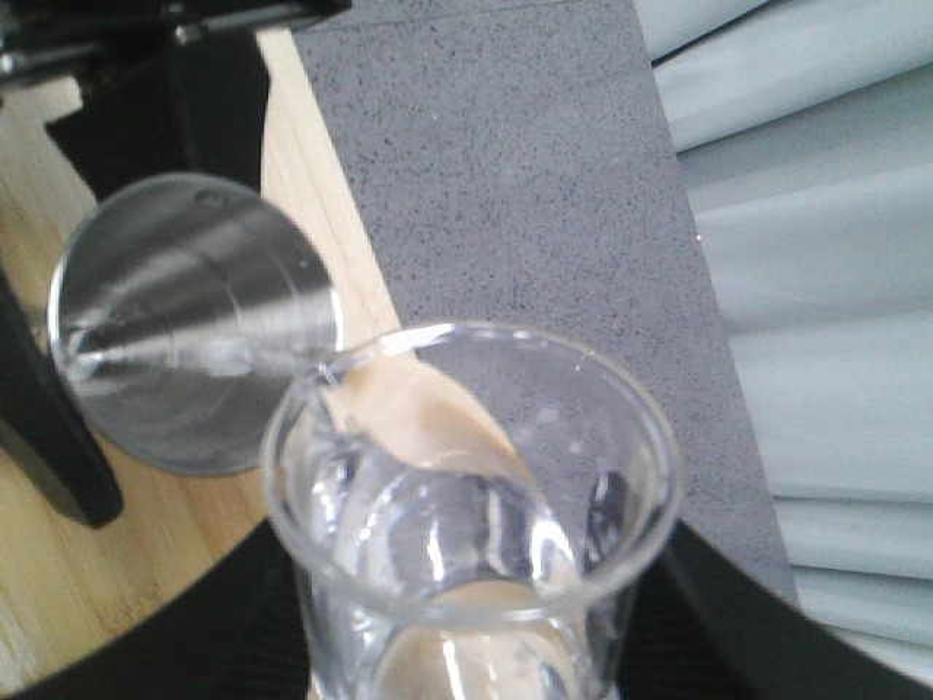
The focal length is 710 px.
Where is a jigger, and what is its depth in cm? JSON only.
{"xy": [185, 280], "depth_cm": 13.3}
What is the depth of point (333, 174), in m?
0.311
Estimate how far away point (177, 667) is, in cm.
6.7
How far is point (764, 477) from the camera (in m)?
0.596
